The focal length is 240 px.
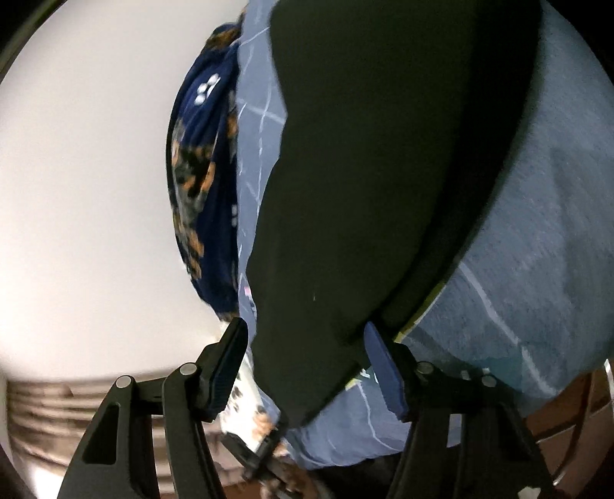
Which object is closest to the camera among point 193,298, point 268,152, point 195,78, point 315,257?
point 315,257

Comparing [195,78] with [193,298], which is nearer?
[195,78]

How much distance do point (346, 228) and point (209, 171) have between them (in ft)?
1.295

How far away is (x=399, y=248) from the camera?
9.4 centimetres

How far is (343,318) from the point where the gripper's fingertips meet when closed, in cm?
2.4

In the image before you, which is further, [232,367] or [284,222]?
[284,222]

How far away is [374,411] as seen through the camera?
0.134 m

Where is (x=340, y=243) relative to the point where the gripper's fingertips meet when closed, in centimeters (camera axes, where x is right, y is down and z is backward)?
(1.8, -4.6, -0.1)

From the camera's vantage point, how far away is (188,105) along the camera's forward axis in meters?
0.378

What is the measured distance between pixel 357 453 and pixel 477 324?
178 millimetres

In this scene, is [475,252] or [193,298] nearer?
[475,252]

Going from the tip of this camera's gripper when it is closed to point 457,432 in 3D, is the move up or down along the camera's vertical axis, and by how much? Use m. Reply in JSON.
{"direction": "down", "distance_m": 0.044}

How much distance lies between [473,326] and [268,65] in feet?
1.009

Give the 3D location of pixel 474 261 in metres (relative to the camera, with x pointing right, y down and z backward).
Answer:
(0.061, 0.001, -0.070)

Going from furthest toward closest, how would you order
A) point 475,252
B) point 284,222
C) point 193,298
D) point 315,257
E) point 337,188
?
1. point 193,298
2. point 284,222
3. point 315,257
4. point 337,188
5. point 475,252

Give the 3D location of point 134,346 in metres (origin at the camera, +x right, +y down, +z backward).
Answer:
(-0.866, 0.438, -0.906)

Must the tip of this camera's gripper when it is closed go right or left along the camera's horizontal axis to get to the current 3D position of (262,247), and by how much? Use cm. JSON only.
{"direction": "left", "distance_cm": 5.2}

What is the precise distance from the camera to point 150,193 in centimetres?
54.3

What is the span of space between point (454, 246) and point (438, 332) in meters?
0.038

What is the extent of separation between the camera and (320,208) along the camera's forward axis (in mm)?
142

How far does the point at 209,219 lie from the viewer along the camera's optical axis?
476 mm

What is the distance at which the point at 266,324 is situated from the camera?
306mm

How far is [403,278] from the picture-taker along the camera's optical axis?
3.82 inches

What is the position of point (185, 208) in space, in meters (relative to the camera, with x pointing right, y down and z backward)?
(-0.271, -0.116, -0.473)

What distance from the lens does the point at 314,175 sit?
0.139 metres

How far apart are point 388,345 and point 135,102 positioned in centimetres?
66.9

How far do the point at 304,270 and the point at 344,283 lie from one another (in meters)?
0.052
